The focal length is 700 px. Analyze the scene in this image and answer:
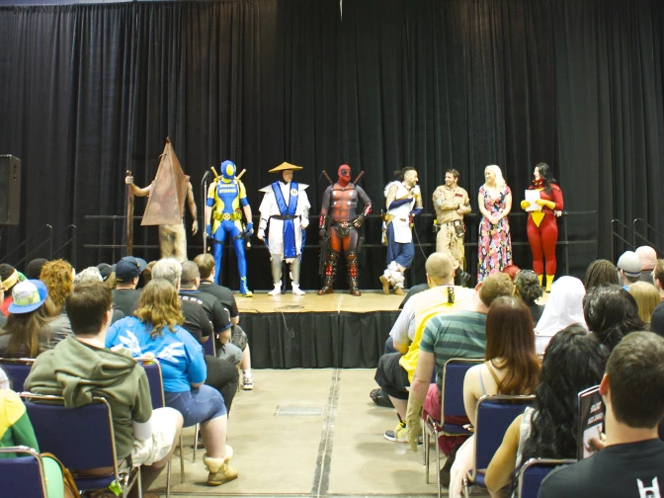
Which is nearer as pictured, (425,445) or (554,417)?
(554,417)

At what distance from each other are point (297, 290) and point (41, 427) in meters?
5.78

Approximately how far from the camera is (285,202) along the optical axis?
803cm

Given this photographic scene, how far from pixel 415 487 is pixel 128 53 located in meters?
7.61

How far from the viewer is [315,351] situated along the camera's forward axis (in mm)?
6367

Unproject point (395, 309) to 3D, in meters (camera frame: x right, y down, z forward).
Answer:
(0.57, 0.55, 6.28)

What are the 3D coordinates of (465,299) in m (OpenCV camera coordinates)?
(0.63, 0.24, 3.28)

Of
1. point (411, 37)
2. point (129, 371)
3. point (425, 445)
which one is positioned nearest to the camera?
point (129, 371)

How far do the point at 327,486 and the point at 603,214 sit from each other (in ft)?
21.2

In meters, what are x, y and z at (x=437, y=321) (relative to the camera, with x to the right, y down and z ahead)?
(0.44, 0.30, 2.90)

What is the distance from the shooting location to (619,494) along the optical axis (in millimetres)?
1202

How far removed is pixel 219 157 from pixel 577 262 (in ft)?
15.3

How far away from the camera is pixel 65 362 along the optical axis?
2245 mm

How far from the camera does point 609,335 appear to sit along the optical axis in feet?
6.97

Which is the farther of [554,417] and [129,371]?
[129,371]

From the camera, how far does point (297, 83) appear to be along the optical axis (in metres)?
9.13

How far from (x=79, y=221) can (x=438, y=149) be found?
4688mm

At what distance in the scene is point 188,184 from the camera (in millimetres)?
8100

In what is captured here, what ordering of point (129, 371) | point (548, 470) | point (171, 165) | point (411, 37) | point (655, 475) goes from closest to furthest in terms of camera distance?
point (655, 475), point (548, 470), point (129, 371), point (171, 165), point (411, 37)

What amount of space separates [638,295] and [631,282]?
1078 millimetres

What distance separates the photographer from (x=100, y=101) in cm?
913

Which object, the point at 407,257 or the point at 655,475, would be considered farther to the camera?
the point at 407,257

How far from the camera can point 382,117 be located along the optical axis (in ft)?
29.8
